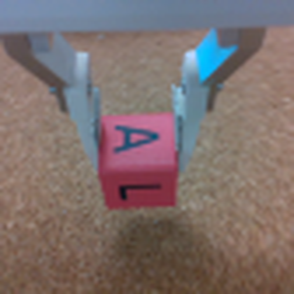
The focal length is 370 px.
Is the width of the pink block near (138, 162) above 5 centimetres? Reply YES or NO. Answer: NO
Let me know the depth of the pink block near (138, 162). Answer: 17.2 centimetres
